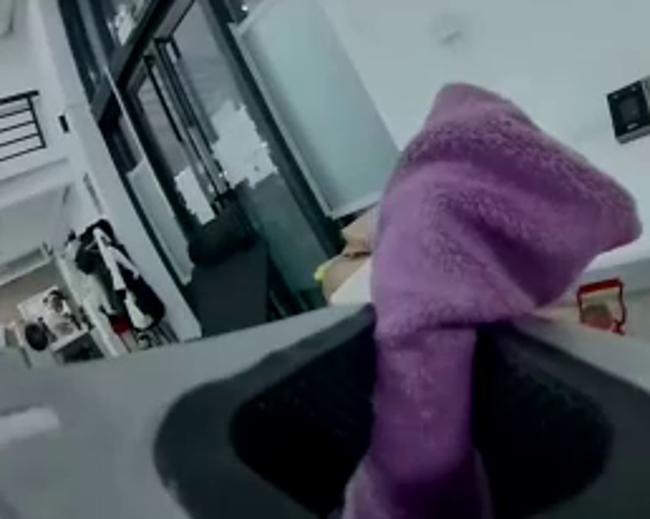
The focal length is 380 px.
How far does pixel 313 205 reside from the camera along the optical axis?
2.298 meters

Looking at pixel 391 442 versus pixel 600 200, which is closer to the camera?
pixel 600 200

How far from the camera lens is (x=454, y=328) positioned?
0.308ft

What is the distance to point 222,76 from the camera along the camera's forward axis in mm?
2332

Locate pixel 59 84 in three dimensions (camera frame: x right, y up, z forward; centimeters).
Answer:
(-305.5, 166.5, 369.8)

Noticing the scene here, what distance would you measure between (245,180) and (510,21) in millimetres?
2132

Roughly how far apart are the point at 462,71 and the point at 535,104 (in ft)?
0.862

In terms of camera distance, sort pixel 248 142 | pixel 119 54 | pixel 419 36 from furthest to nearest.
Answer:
1. pixel 119 54
2. pixel 248 142
3. pixel 419 36

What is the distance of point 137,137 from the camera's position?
10.958 feet

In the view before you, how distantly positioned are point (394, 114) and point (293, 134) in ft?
3.460

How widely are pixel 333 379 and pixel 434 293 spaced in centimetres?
3.1

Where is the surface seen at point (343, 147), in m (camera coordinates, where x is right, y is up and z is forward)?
(0.091, 0.598, 2.023)

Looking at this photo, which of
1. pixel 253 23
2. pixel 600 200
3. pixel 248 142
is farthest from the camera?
pixel 248 142

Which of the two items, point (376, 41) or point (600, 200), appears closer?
point (600, 200)

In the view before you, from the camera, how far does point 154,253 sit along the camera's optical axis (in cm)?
427.2

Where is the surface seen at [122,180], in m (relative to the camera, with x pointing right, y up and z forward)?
(-2.252, 0.744, 4.105)

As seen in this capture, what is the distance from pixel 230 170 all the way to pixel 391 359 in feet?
9.246

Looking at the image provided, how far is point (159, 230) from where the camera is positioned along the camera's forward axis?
13.367ft

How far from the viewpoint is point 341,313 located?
0.359ft

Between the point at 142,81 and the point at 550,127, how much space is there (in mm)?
3274

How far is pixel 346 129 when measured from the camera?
6.384 ft

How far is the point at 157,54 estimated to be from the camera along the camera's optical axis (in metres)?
2.626
